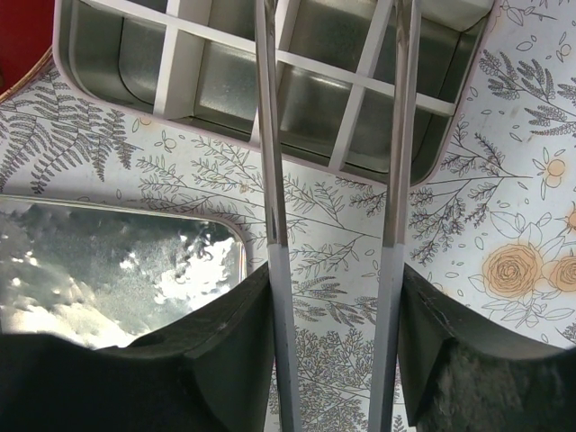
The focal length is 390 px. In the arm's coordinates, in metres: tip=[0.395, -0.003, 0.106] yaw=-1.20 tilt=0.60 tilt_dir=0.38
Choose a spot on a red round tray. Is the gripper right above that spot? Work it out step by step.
Red round tray: pixel (2, 27)
Going straight down, the gripper lands at: (339, 206)
Gap right in the image ≈ -0.187 m
Gap up in the image ≈ 0.105 m
Image right, in the arm's axes = (cos(yaw), sin(yaw)) = (cos(-1.20), sin(-1.20)) = (0.362, -0.932)
Image up, in the arm's axes = (-sin(yaw), cos(yaw)) = (0.932, 0.362)
Move = gap right * image right + gap up * image up = -0.187 * (0.362, -0.932) + 0.105 * (0.932, 0.362) = (0.030, 0.212) m
Target = tip + move = (0.395, -0.003) + (0.030, 0.212) = (0.425, 0.209) m
Length of the move = sqrt(0.030^2 + 0.212^2) = 0.214 m
Lined up (within 0.02 m)? 0.214 >= 0.02, so no
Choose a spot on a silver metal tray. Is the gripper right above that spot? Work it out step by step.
Silver metal tray: pixel (86, 274)
Going straight down, the gripper lands at: (339, 206)
Gap right in the image ≈ -0.170 m
Gap up in the image ≈ -0.045 m
Image right, in the arm's axes = (cos(yaw), sin(yaw)) = (cos(-1.20), sin(-1.20)) = (0.362, -0.932)
Image up, in the arm's axes = (-sin(yaw), cos(yaw)) = (0.932, 0.362)
Move = gap right * image right + gap up * image up = -0.170 * (0.362, -0.932) + (-0.045) * (0.932, 0.362) = (-0.103, 0.142) m
Target = tip + move = (0.395, -0.003) + (-0.103, 0.142) = (0.292, 0.139) m
Length of the move = sqrt((-0.103)^2 + 0.142^2) = 0.175 m
Lined up (within 0.02 m)? 0.175 >= 0.02, so no
